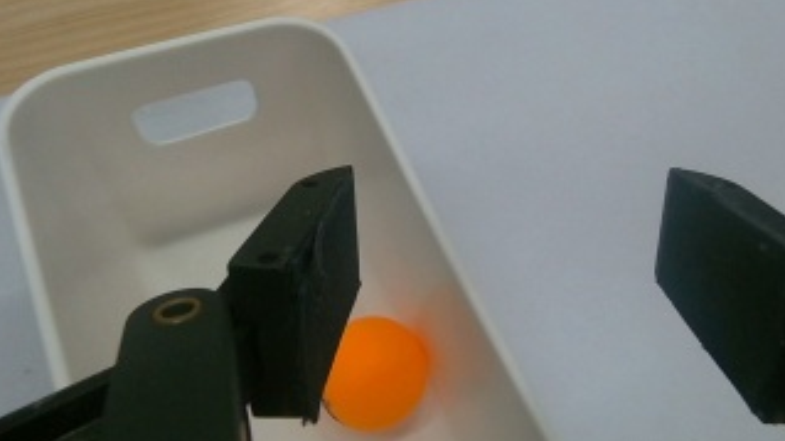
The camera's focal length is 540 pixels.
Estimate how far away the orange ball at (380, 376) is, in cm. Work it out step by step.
True size ≈ 4.3 cm
Endpoints: (361, 430), (400, 321)
Size in the image = √((400 - 361)² + (430 - 321)²) = 116 px
Depth = focal length · true size / size in the image = 540 · 4.3 / 116 = 20.0 cm
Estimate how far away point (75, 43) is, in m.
0.296
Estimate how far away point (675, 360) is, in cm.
24.9
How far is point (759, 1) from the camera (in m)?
0.381
